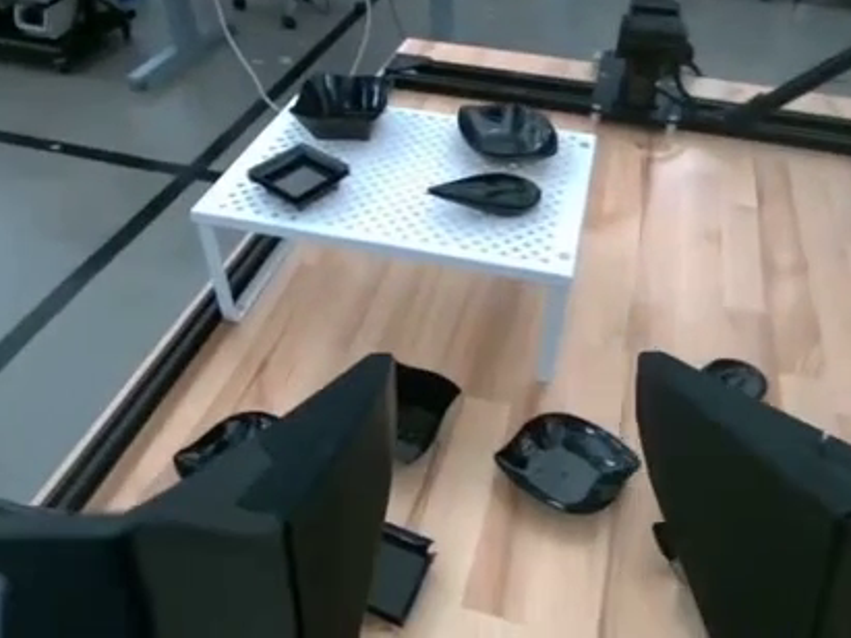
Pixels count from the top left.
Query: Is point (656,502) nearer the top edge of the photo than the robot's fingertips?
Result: no
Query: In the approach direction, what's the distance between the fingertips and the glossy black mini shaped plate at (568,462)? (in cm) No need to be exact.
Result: approx. 33 cm
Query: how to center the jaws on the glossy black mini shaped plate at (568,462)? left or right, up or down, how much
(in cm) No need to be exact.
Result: right 7 cm, down 25 cm
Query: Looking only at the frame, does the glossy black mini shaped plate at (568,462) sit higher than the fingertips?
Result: no
